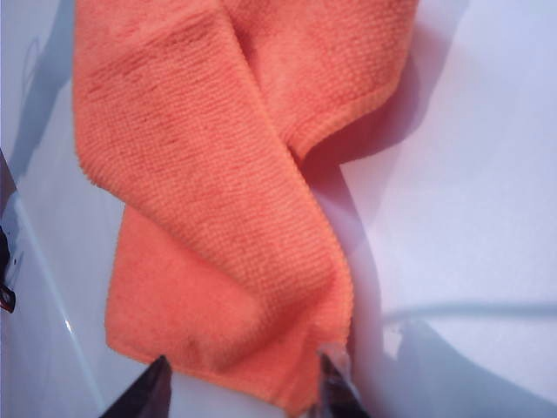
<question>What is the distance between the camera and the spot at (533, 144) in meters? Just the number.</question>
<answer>0.106</answer>
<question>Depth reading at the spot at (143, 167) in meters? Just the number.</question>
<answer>0.134</answer>
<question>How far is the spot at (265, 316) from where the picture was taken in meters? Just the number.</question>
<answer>0.124</answer>
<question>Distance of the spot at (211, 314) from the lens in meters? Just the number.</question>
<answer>0.140</answer>
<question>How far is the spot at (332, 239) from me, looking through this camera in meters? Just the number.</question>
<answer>0.123</answer>
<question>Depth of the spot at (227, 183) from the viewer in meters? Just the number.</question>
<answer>0.126</answer>
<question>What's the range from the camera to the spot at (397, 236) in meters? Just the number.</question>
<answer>0.129</answer>
